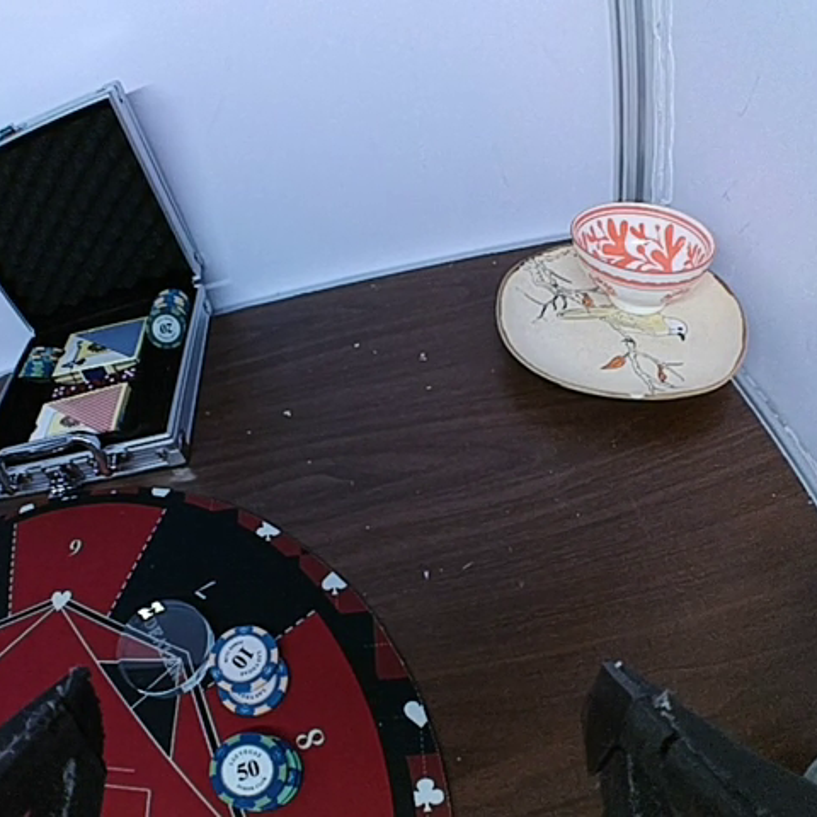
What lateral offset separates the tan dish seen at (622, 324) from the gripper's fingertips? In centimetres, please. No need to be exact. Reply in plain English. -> Close to 21cm right.
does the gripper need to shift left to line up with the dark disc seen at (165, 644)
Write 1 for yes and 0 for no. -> 1
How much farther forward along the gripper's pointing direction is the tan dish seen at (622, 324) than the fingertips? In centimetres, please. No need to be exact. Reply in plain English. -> Roughly 33cm ahead of the tips.
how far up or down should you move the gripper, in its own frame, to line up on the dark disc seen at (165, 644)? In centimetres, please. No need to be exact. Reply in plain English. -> The gripper should go 16cm down.
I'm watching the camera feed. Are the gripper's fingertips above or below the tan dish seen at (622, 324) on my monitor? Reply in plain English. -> In the image, the gripper's fingertips are below the tan dish seen at (622, 324).
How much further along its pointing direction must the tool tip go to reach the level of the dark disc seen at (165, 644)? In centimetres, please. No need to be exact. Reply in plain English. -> About 16cm along the axis.
